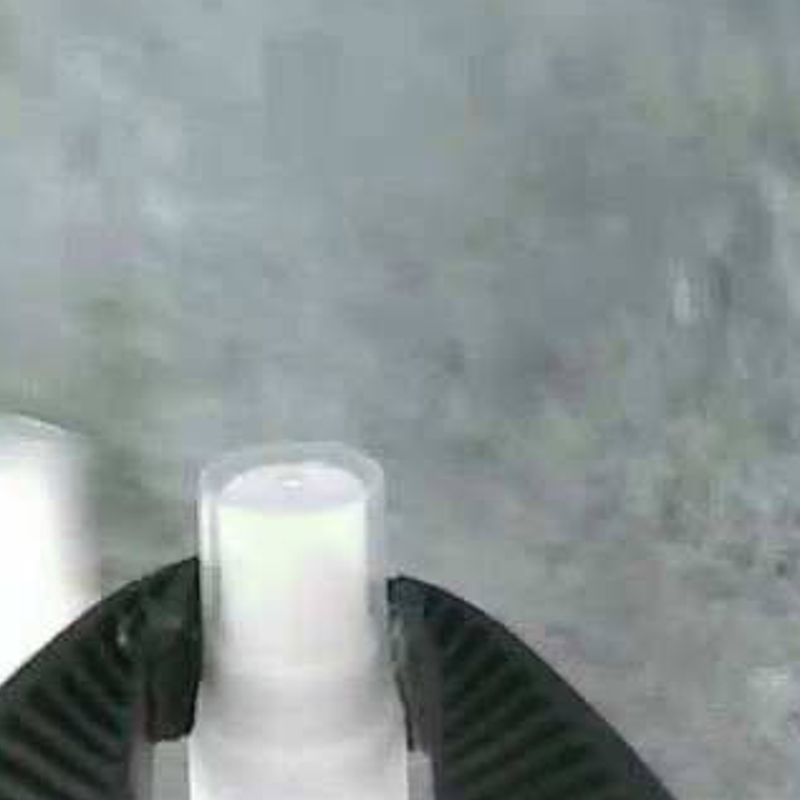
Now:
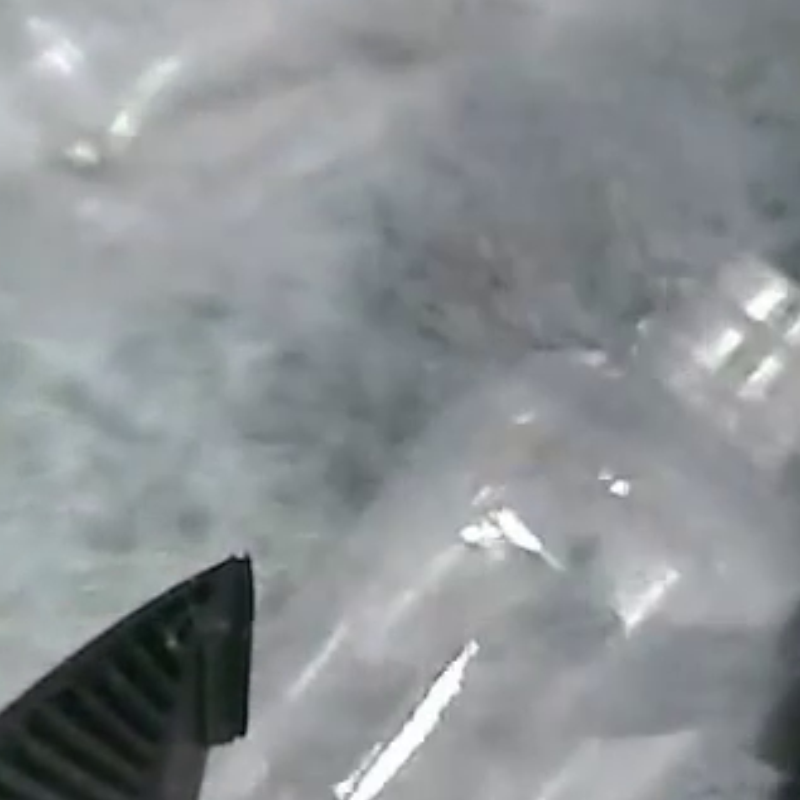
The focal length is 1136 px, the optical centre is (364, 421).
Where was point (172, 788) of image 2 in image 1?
on the gripper
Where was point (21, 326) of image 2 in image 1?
out of view
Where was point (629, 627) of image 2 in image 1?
out of view
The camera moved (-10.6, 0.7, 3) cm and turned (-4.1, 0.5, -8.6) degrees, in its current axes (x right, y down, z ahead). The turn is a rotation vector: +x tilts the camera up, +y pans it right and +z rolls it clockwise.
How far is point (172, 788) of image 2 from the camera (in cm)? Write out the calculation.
Same point in image 1: it moves with the camera, so can't triangulate
Depth ≈ 10.3 cm
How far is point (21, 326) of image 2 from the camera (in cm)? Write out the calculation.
Same point in image 1: out of view, so can't triangulate
Depth ≈ 13.4 cm
